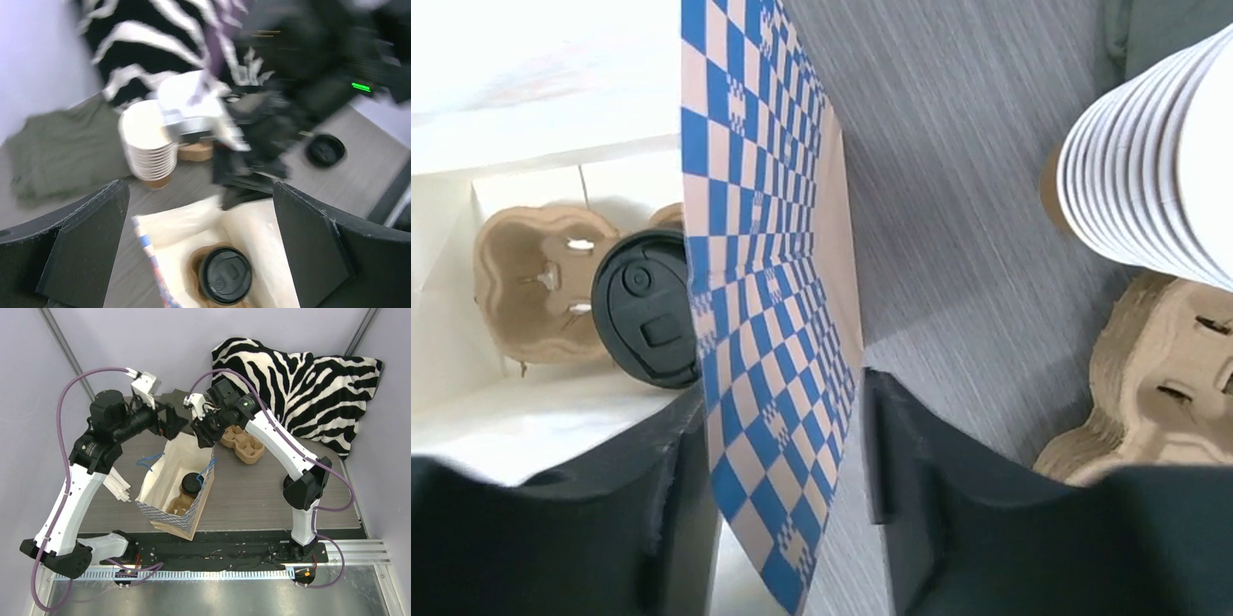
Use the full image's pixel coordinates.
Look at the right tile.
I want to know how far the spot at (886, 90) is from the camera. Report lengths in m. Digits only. 0.359
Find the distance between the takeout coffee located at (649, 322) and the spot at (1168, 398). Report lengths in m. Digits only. 0.295
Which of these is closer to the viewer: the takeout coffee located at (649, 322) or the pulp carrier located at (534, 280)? takeout coffee
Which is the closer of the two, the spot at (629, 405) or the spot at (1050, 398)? spot at (629, 405)
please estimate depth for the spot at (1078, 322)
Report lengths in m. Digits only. 0.367
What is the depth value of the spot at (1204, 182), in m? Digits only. 0.145
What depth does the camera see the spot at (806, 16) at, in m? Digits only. 0.357
